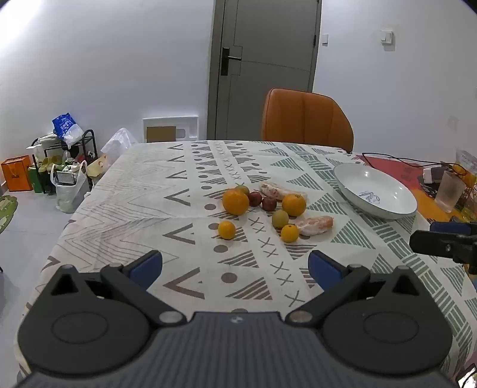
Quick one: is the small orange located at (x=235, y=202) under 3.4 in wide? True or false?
true
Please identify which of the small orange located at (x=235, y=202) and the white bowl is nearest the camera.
small orange
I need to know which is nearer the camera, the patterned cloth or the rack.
patterned cloth
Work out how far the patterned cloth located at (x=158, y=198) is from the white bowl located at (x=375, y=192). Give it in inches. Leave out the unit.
18.0
